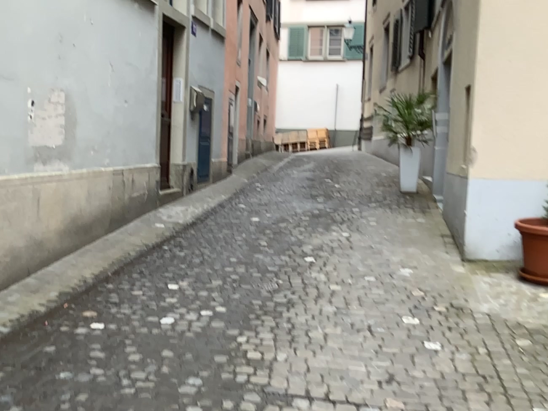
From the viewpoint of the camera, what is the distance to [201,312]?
425 centimetres

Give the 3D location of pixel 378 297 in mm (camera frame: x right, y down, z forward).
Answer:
(721, 637, 4706)

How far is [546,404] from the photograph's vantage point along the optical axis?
3.21m

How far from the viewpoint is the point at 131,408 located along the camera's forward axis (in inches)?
117

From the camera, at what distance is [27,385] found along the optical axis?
3.12m

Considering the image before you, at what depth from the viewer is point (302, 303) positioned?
177 inches

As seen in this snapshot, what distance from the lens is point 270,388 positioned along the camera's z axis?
10.6ft

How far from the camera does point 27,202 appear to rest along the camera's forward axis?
4747 mm

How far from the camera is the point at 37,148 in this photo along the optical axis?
15.9 feet

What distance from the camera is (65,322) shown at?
13.0 feet

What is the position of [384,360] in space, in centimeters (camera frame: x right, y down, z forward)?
(59, 83, 365)

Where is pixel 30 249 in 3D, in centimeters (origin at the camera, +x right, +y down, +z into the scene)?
(-179, 33, 484)

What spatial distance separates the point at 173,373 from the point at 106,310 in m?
1.05
